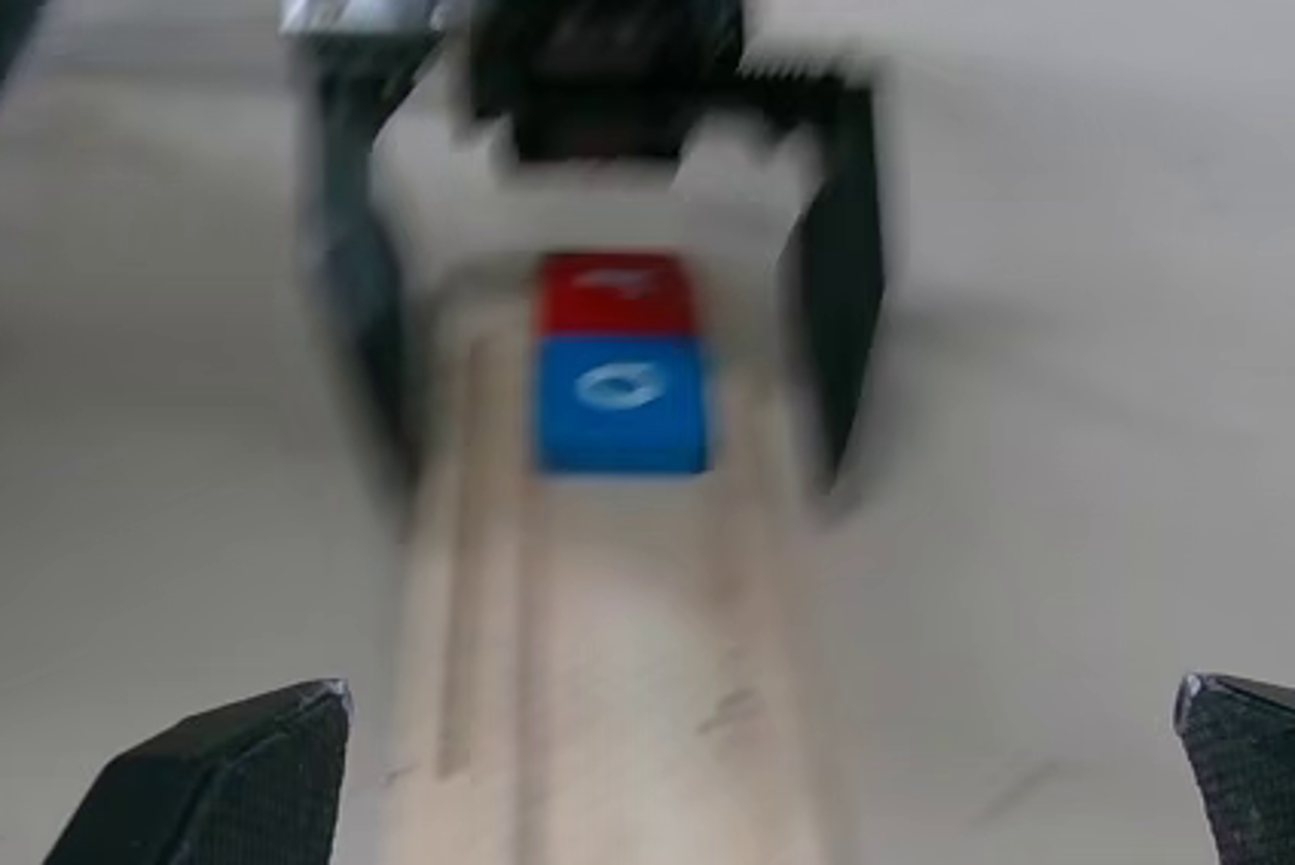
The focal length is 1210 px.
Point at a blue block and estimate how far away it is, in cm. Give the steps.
Pixel: (621, 401)
Opposite edges: (536, 406), (704, 406)
Size in the image = 704 - 536 = 168 px
Physical size: about 3.0 cm
Depth = focal length * physical size / size in the image = 1210 * 3.0 / 168 = 21.6 cm
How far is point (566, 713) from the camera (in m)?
0.182
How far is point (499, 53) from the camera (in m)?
0.200
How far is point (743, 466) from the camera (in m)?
0.220
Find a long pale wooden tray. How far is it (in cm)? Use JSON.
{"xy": [609, 805], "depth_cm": 17.1}
